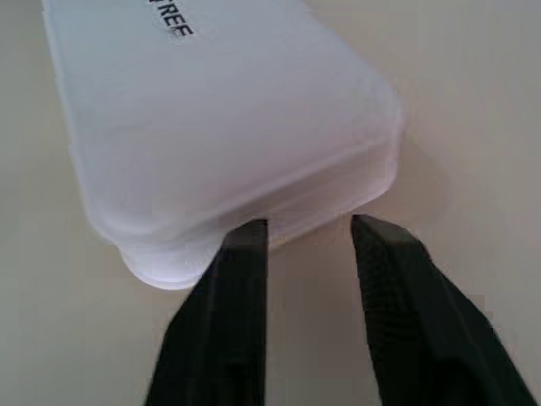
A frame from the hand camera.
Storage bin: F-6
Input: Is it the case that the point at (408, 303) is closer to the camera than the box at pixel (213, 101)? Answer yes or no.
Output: Yes
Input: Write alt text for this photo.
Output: A white plastic container with rounded corners sits on a pale surface near two dark gripper fingers.
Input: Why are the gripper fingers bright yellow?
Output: They aren't; they're black.
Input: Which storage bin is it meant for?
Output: It's meant for storage bin F-6.
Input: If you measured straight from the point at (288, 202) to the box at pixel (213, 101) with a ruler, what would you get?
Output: Roughly 3.3 cm
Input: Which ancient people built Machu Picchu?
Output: The Inca.
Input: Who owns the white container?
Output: The photo can't show who owns it.
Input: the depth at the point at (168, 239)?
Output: Roughly 9.1 cm
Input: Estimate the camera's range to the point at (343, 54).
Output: Roughly 11.8 cm
